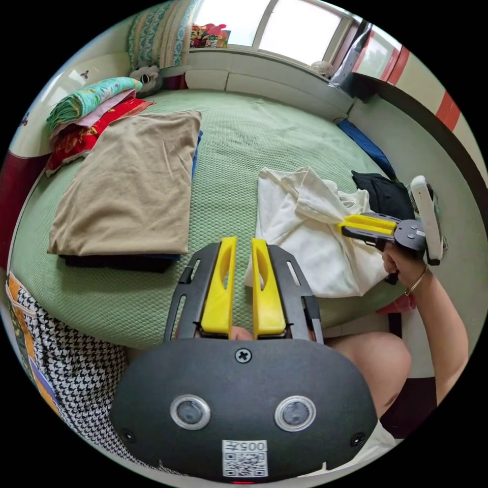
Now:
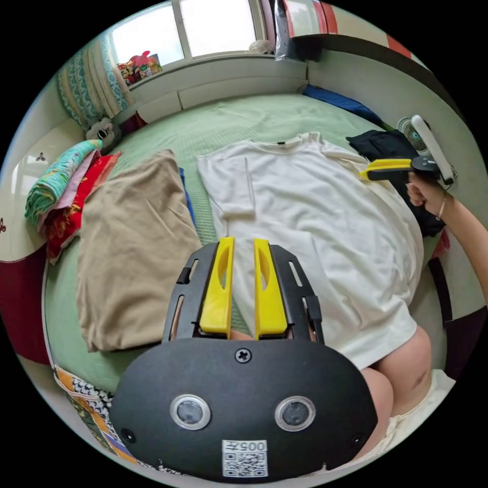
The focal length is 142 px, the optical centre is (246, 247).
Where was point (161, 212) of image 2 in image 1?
[170, 155]
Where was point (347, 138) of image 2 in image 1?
[352, 171]
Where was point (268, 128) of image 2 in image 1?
[288, 136]
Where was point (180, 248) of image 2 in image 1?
[172, 186]
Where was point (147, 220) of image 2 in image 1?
[156, 156]
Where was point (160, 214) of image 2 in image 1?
[168, 156]
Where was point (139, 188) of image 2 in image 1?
[161, 130]
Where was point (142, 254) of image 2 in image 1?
[139, 179]
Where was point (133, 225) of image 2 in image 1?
[143, 155]
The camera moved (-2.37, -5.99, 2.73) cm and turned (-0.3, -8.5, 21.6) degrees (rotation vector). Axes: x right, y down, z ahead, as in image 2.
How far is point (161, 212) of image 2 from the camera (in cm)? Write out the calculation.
Match in image 1: (170, 155)
Lens distortion: too large to triangulate
Estimated depth ≈ 22.1 cm
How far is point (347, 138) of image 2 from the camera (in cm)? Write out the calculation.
Match in image 1: (352, 171)
Lens distortion: too large to triangulate
Estimated depth ≈ 36.3 cm
